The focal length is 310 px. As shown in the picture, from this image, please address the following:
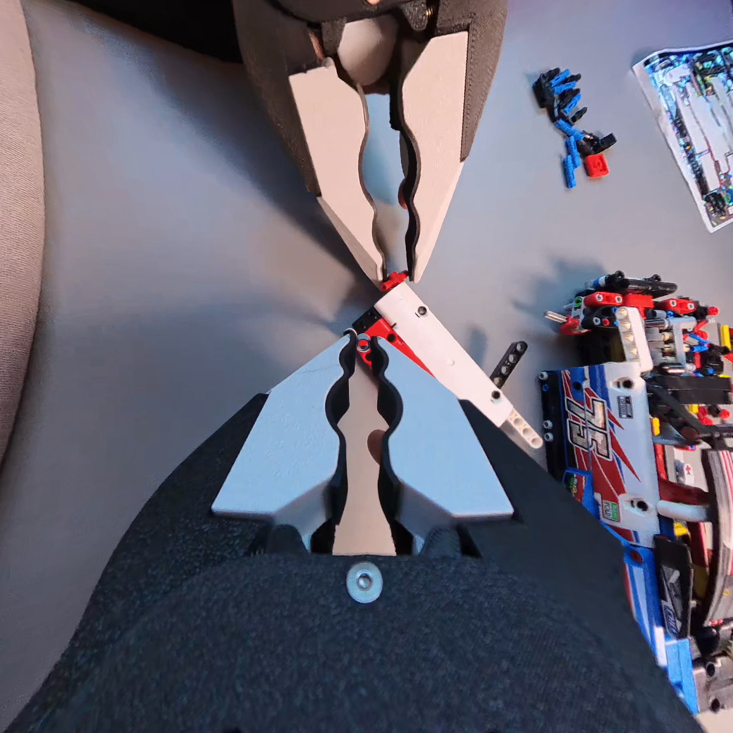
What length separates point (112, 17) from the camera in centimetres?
16.9

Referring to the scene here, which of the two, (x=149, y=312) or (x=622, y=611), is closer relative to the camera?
(x=622, y=611)

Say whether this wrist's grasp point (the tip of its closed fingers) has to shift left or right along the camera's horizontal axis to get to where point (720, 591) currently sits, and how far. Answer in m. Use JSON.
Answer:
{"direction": "right", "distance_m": 0.161}

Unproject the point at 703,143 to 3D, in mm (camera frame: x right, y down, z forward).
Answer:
(302, -200, 275)

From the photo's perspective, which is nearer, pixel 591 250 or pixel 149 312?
pixel 149 312

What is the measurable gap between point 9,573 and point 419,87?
261mm

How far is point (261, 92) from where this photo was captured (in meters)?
0.113

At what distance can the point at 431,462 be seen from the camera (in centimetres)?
7.4

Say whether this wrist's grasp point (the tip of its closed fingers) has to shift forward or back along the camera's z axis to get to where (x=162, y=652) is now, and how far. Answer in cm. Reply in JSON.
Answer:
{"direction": "back", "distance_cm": 11.0}

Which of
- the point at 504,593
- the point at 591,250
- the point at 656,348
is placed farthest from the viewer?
the point at 591,250

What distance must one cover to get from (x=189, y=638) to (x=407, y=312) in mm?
152

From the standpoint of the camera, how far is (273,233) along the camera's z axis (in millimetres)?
177

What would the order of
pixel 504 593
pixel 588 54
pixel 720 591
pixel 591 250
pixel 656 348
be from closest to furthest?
1. pixel 504 593
2. pixel 720 591
3. pixel 656 348
4. pixel 591 250
5. pixel 588 54

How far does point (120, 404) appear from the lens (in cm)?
14.9

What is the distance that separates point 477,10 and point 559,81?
20.6 cm

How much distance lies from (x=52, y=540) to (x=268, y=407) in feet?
0.447

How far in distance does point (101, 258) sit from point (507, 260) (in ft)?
0.790

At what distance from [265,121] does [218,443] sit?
198 millimetres

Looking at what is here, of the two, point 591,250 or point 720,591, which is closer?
point 720,591

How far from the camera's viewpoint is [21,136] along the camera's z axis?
0.479ft

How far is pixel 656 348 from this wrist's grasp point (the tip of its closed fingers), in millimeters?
190

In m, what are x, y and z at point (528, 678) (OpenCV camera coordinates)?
(0.021, 0.041, 0.040)

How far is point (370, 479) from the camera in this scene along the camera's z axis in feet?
0.572

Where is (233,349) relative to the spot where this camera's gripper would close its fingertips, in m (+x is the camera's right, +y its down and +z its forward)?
(-0.071, 0.005, 0.012)

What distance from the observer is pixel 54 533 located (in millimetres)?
137

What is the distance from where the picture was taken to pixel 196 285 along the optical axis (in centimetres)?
16.4

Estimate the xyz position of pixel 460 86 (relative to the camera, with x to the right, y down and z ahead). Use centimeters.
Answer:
(3.6, -10.8, 11.9)
